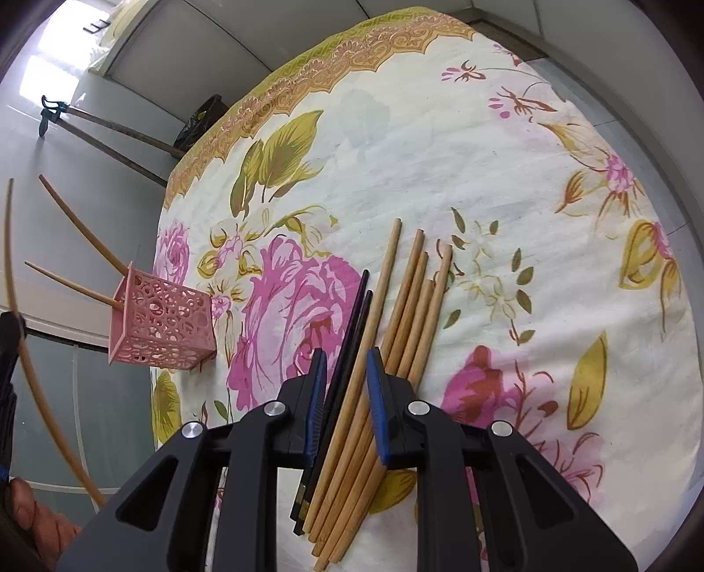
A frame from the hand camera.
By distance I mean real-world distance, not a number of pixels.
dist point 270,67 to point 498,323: 105.8 cm.
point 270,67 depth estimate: 69.8 cm.
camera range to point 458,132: 16.8 cm.
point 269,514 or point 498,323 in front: Point 269,514.
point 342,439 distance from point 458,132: 23.2 cm.
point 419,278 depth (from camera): 15.8 cm.
